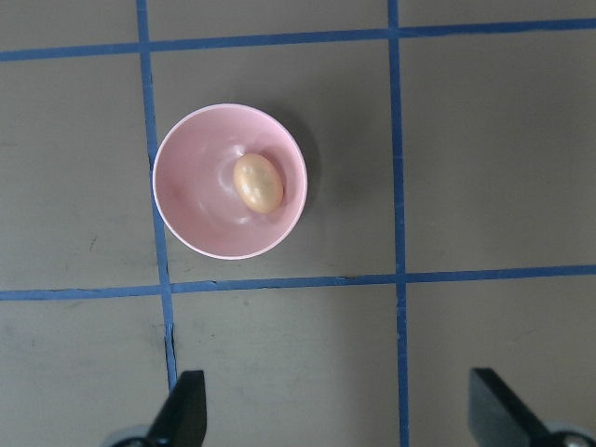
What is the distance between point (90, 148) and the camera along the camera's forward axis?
42.7 centimetres

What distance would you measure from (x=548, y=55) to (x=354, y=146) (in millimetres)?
202

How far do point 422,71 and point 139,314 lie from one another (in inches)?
14.68

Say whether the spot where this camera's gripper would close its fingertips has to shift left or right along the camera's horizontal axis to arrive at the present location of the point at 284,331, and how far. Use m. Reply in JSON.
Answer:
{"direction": "left", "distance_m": 0.030}

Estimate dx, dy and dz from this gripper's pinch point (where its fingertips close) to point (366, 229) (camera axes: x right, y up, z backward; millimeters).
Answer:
(53, 52, -271)

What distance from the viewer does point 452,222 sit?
428mm

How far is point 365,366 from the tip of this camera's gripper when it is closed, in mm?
306

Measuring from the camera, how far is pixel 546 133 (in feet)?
1.367

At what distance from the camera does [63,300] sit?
1.461 feet

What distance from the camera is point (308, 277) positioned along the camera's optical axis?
438 millimetres

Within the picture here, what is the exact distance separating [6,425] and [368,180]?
0.468 m

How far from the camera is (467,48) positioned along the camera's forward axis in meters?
0.409

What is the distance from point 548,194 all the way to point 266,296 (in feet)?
0.979

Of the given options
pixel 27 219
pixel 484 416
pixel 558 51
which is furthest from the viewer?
pixel 27 219

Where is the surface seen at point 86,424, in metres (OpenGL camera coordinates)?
(-0.232, -0.217, -0.461)

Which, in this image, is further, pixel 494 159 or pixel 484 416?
pixel 494 159

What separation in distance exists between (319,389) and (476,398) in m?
0.336

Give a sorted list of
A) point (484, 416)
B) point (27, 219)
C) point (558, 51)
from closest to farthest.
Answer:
1. point (484, 416)
2. point (558, 51)
3. point (27, 219)

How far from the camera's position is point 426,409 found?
0.452 metres

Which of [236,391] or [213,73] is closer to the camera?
[213,73]

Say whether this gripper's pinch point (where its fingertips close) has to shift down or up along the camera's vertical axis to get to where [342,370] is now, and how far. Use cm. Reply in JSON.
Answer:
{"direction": "down", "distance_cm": 9.5}

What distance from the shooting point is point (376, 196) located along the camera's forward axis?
0.427m

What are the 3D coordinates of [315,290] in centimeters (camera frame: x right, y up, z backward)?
(1.3, -6.9, -43.9)

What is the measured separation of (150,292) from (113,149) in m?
0.149

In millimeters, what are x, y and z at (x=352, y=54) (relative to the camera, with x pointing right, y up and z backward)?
(48, 161, -412)

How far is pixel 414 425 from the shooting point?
454mm

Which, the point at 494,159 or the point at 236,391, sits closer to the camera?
the point at 494,159
